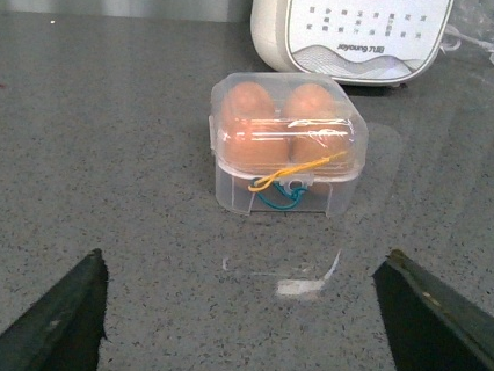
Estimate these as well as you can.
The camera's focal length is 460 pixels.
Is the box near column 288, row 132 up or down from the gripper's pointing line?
down
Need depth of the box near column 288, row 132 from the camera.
29.3 centimeters
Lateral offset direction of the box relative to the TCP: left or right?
right
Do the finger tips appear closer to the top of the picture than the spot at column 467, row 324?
yes
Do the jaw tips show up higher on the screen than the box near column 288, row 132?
no
